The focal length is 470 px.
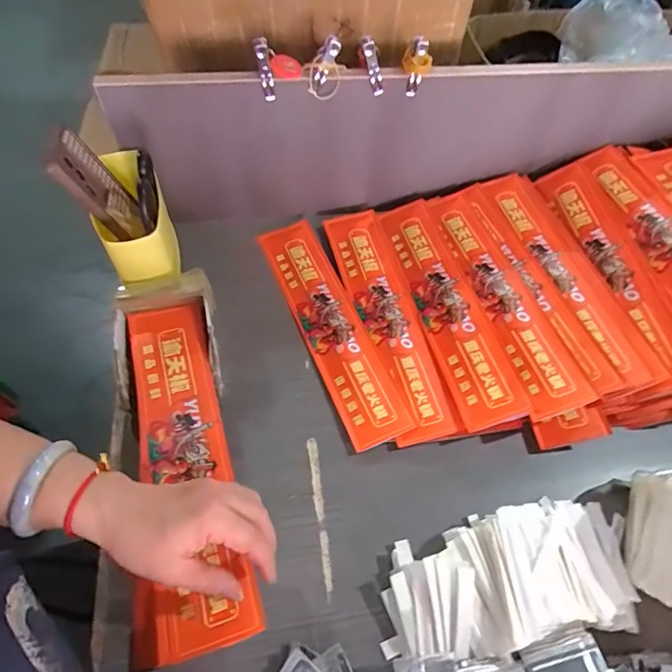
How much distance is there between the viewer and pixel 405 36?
579 mm

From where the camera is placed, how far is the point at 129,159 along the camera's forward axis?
0.56m

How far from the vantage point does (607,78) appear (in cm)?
55.4

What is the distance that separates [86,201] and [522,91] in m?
0.51

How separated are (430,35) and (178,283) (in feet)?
1.43

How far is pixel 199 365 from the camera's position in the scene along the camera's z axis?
0.50 meters

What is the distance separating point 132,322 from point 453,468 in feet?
1.29

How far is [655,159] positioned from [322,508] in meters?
0.62

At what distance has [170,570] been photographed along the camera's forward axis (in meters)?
0.33

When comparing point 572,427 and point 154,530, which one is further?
point 572,427

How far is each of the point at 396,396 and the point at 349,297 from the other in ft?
0.50

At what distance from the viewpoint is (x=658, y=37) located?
749 mm

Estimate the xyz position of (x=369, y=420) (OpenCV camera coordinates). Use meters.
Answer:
(0.037, 0.091, 0.505)

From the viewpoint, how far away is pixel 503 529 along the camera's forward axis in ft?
1.38

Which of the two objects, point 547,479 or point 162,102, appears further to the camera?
point 162,102

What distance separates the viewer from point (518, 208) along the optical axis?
0.63 metres

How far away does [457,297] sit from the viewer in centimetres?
56.3

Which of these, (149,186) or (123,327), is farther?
(123,327)

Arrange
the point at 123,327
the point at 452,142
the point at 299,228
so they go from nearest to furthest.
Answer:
the point at 123,327 → the point at 452,142 → the point at 299,228

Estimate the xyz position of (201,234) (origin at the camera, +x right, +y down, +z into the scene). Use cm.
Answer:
(-18.7, -14.2, 65.1)

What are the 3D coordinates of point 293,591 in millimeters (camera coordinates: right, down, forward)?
(-39, 234, 427)

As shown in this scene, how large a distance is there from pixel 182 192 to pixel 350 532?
1.886 feet

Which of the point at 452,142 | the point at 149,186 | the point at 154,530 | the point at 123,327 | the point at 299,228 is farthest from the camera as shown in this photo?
the point at 299,228
